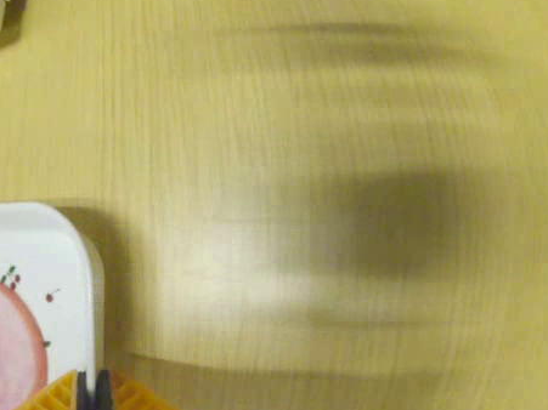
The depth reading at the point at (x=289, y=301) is 16.0 cm.
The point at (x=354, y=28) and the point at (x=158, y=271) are 16.3 cm apart.
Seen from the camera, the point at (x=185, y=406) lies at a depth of 15.5 cm.
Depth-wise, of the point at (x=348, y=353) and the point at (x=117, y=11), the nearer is the point at (x=348, y=353).
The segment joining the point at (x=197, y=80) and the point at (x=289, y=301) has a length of 11.8 cm.
